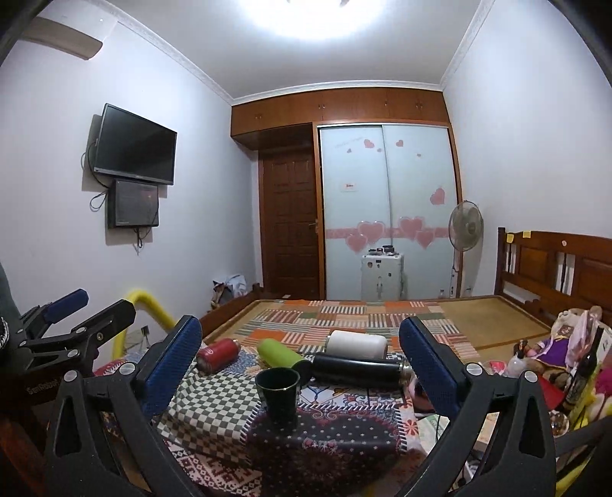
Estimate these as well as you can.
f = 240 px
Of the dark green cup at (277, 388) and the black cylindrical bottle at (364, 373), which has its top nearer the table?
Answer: the black cylindrical bottle
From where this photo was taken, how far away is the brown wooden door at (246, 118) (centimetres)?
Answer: 241.3 centimetres
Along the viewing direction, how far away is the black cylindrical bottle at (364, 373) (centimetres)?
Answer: 40.7 centimetres
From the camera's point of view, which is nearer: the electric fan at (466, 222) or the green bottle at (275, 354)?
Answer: the green bottle
